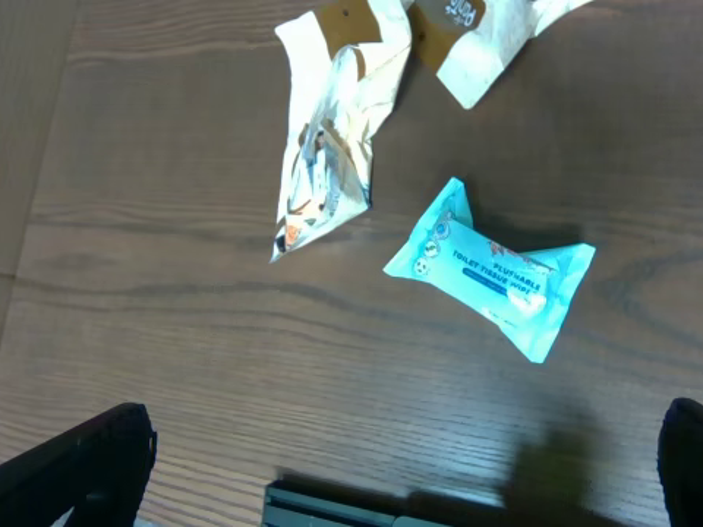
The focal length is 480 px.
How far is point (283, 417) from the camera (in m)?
0.389
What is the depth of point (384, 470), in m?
0.357
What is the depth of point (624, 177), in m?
0.340
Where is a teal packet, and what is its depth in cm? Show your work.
Location: (514, 286)
Edges: (420, 218), (568, 307)
Size in the image = √((568 − 420)² + (307 − 218)²) = 173 px
Real size ≈ 11.7 cm
Distance = focal length × real size ÷ size in the image = 480 × 11.7 ÷ 173 = 32.5 cm
